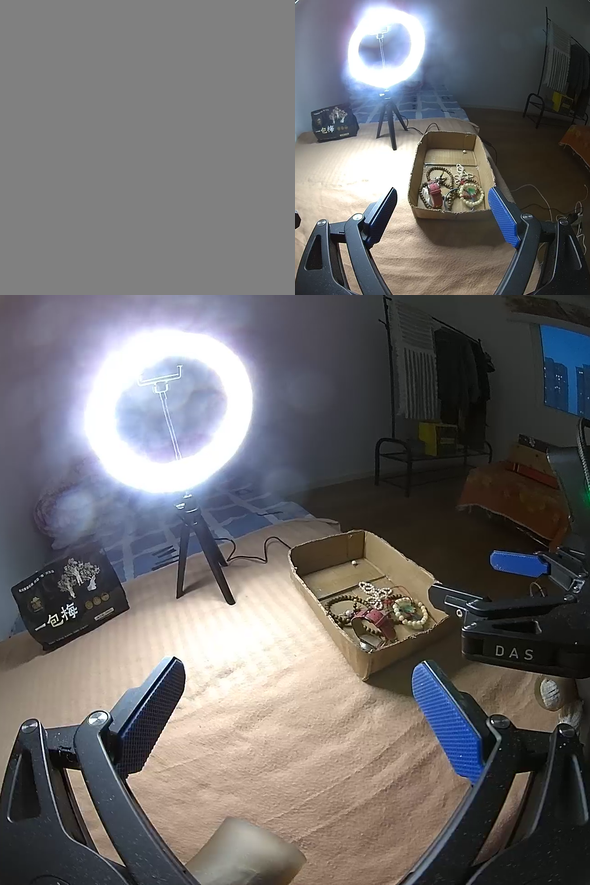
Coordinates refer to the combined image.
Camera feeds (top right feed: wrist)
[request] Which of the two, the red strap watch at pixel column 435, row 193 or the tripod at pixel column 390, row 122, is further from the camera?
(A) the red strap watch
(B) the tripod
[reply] B
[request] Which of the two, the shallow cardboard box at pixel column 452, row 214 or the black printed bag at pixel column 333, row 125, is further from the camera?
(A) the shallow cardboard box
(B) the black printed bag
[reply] B
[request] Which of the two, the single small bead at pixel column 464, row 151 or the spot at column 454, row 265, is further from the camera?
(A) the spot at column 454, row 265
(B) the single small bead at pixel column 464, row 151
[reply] B
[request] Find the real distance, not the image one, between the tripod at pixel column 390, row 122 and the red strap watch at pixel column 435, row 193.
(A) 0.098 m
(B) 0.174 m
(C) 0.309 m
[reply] C
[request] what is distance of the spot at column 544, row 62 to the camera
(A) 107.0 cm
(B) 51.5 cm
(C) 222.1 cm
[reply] A
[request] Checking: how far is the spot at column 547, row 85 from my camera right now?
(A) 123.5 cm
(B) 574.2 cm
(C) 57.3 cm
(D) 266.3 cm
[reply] A
